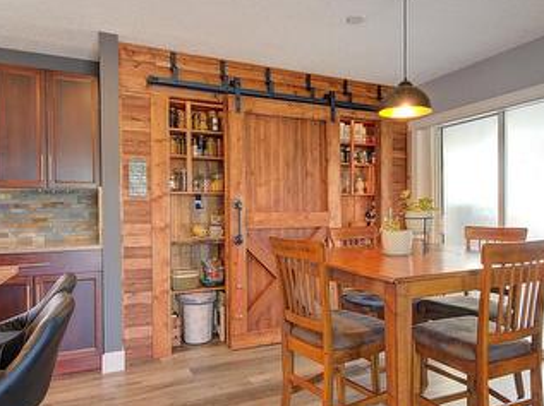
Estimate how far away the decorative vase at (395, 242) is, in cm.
236.1
